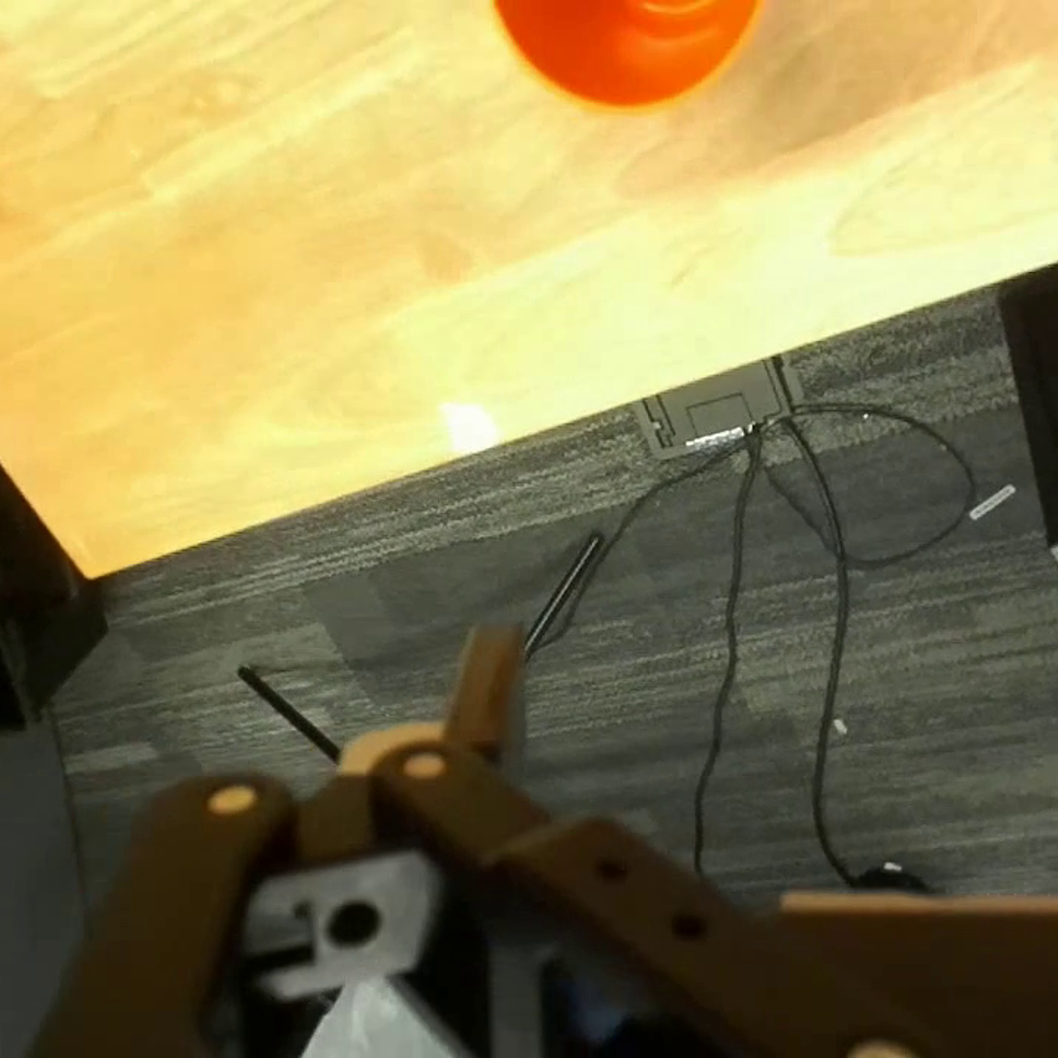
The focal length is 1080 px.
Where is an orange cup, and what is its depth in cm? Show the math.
Position in the image: (631, 46)
Edge pixels: (519, 54), (732, 54)
Size in pixels = 732 − 519 = 213 px
Physical size ≈ 6.1 cm
Distance = focal length × physical size ÷ size in pixels = 1080 × 6.1 ÷ 213 = 30.9 cm
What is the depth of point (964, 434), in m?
1.19
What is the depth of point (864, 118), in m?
0.38
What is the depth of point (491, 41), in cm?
38.9
